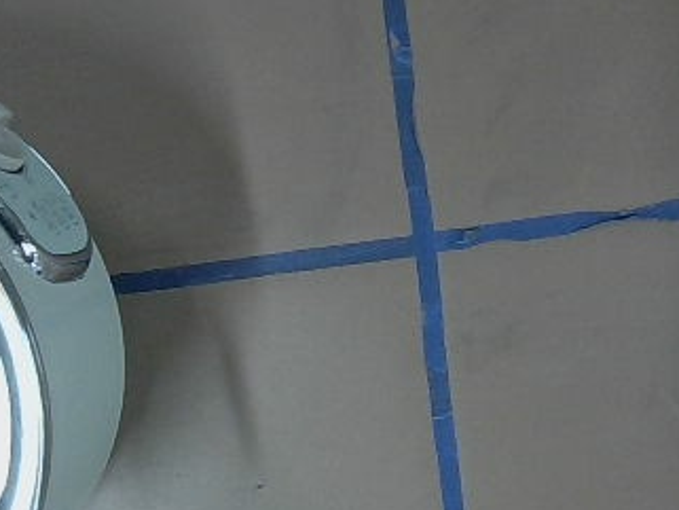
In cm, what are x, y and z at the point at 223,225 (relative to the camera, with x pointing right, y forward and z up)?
(-5.4, 45.6, 1.4)

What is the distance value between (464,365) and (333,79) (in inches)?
5.74

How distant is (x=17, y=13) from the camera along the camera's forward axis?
44.4 centimetres

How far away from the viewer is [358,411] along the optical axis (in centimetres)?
46.7

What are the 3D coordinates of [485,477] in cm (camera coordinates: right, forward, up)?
(7.0, 47.1, -10.7)

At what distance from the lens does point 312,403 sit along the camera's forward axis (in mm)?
467

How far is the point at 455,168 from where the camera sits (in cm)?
45.2

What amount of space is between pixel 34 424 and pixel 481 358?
0.22 metres

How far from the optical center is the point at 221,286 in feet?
1.51

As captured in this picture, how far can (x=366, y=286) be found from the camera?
460 millimetres

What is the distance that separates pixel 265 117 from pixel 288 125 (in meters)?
0.01

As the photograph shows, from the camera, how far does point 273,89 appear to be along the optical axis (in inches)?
17.64

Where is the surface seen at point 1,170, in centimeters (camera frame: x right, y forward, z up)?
(-12.6, 35.8, 3.2)

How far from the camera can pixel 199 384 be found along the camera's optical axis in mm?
466

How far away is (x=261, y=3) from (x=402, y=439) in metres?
0.21

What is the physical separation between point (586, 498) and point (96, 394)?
239mm

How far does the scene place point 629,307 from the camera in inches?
18.10

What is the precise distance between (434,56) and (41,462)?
24.5 centimetres
